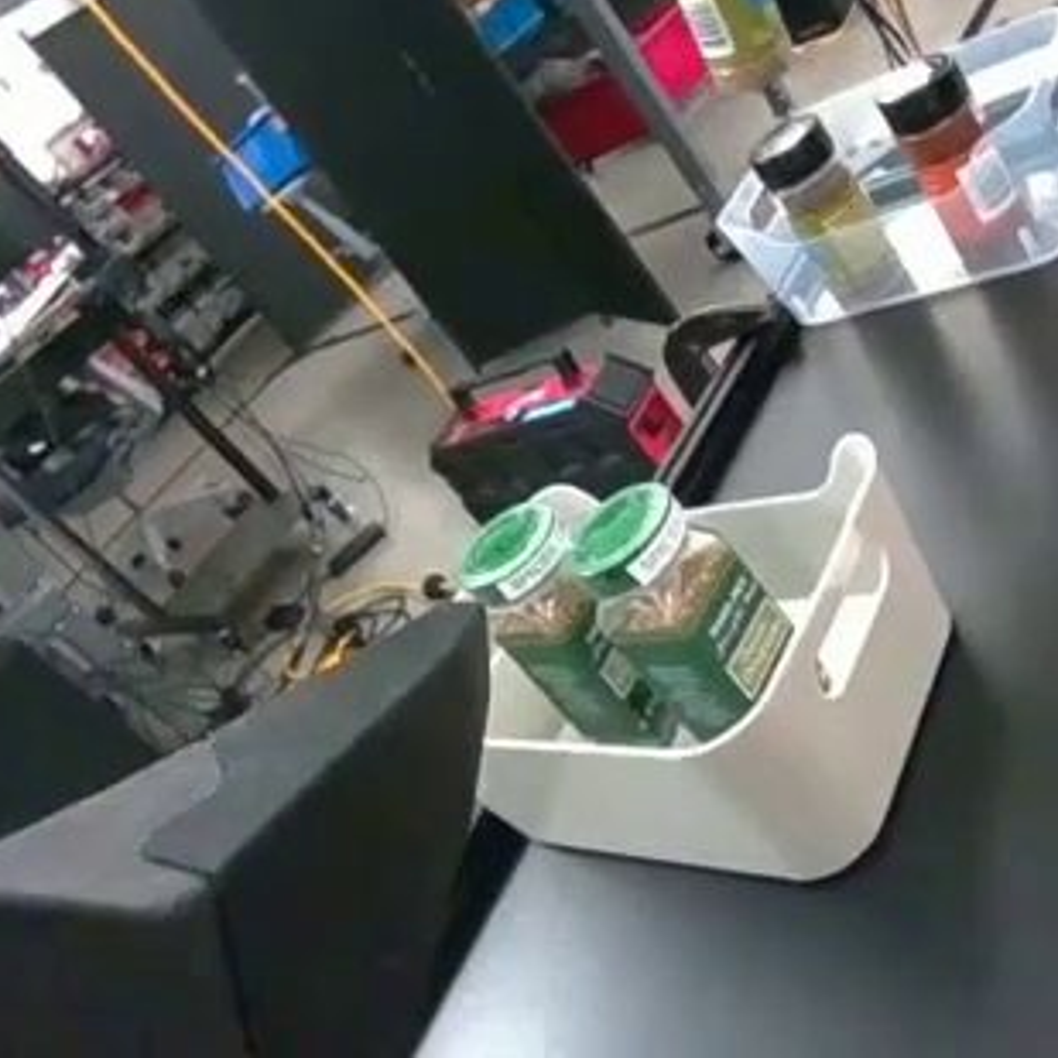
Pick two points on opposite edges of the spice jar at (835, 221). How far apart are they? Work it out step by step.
Physical span: about 11.2 cm
Edge pixels: (774, 127), (884, 297)
Span in pixels = sqrt((884 - 774)^2 + (297 - 127)^2) = 202 px
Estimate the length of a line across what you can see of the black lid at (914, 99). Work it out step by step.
Physical span: about 4.3 cm
Edge pixels: (883, 115), (963, 75)
Span in pixels = sqrt((963 - 883)^2 + (115 - 75)^2) = 89 px
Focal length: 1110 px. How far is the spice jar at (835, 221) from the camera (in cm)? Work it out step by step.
Depth = focal length * physical span / span in pixels = 1110 * 11.2 / 202 = 61.5 cm
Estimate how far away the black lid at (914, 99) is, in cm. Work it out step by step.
Depth = focal length * physical span / span in pixels = 1110 * 4.3 / 89 = 53.6 cm
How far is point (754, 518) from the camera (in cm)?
44.9
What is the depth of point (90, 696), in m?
2.355
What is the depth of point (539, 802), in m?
0.407
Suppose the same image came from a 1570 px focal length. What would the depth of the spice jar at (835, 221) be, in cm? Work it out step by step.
Depth = focal length * physical span / span in pixels = 1570 * 11.2 / 202 = 87.0 cm
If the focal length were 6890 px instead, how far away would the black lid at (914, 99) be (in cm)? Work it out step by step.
Depth = focal length * physical span / span in pixels = 6890 * 4.3 / 89 = 332.9 cm
